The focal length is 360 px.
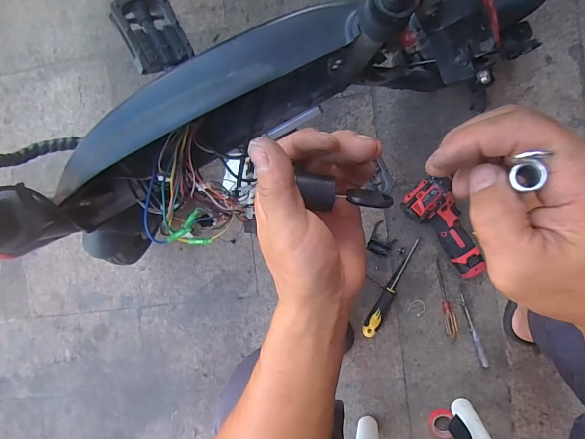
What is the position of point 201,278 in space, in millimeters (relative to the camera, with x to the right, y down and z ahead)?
(-199, 133, 835)

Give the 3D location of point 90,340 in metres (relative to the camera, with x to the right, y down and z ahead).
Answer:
(-0.475, 0.287, 0.906)

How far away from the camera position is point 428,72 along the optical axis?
48.9 cm

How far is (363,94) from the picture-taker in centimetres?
74.4

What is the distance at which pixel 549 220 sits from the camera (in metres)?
0.15

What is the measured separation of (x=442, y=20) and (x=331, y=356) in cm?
28.1

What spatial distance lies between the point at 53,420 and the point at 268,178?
3.396 ft

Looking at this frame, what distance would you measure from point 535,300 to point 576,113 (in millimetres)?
702

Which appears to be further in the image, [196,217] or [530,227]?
[196,217]

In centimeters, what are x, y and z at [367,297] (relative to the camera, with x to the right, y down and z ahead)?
(16.0, 16.5, 75.4)

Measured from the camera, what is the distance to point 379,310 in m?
0.72

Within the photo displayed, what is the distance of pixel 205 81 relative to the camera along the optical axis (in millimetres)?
339

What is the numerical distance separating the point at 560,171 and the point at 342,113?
652 millimetres

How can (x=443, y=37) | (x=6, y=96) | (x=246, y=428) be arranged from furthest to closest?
1. (x=6, y=96)
2. (x=443, y=37)
3. (x=246, y=428)

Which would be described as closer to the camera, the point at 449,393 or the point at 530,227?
the point at 530,227

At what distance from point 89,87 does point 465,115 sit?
0.85 meters

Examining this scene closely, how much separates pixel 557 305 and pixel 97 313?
0.96m

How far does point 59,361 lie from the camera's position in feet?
2.99

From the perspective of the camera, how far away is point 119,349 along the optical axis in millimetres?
883

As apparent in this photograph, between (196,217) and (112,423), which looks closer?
(196,217)

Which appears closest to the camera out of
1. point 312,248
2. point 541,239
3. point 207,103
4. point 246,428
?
point 541,239

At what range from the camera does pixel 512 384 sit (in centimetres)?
67.8

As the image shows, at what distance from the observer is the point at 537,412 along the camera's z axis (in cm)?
67.0
